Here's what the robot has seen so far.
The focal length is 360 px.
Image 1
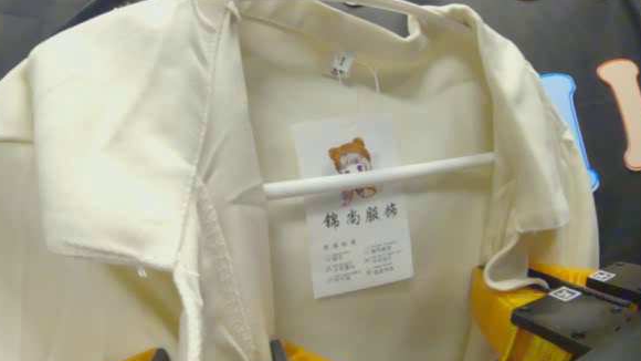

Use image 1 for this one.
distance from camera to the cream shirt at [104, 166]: 86 mm
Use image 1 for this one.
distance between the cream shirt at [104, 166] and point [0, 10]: 1126 mm
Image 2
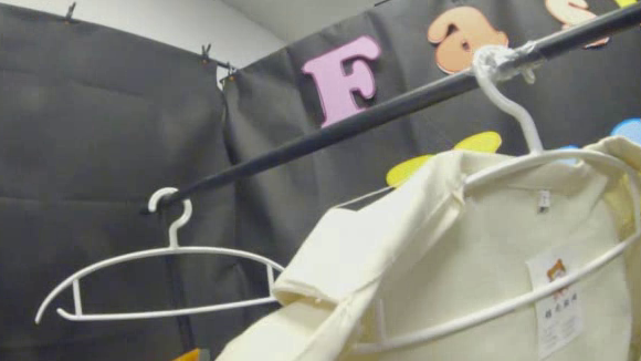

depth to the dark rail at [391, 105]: 297 mm
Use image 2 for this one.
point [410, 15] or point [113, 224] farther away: Point [410, 15]
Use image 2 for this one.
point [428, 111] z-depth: 950 mm
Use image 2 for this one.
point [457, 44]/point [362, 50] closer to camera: Point [457, 44]
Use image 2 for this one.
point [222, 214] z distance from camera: 1078 mm
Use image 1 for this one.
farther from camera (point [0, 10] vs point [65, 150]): Point [0, 10]
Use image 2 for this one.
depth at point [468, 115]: 879 mm
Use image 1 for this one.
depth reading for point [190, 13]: 111 mm
